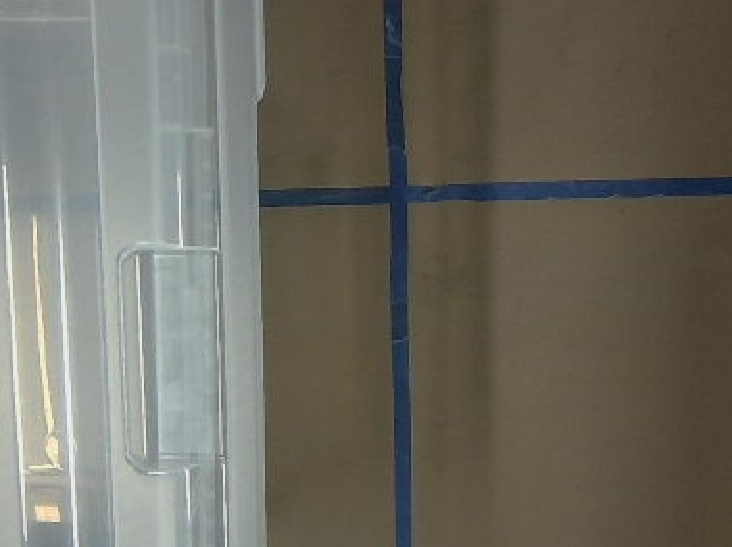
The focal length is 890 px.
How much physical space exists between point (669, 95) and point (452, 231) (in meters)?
0.142

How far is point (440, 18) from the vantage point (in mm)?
490

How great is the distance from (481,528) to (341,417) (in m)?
0.108

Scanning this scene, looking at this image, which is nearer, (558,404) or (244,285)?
(244,285)

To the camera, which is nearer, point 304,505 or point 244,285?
point 244,285

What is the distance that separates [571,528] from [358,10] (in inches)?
12.86

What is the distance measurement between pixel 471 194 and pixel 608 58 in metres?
0.106

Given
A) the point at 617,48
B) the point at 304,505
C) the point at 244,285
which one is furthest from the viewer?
the point at 304,505

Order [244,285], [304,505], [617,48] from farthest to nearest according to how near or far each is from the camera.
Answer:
[304,505] → [617,48] → [244,285]

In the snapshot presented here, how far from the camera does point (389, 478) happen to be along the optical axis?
0.531 meters

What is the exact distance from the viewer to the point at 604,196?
19.87 inches

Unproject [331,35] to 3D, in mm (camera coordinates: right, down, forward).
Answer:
(-19, -132, 492)

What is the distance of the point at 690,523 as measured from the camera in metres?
0.533

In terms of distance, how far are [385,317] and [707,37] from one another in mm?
238

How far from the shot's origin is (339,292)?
0.514 m

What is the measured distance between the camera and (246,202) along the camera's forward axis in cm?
35.4

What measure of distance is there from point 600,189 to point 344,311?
0.529ft

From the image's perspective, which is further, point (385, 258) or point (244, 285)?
point (385, 258)

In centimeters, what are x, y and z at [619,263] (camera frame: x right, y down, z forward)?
(14.5, -0.6, 51.0)

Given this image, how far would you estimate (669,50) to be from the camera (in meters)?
0.492

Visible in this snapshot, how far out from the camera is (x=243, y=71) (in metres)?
0.344

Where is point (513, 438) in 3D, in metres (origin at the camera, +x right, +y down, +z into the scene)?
(0.087, 0.097, 0.526)

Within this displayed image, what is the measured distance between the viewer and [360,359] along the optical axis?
0.520 metres
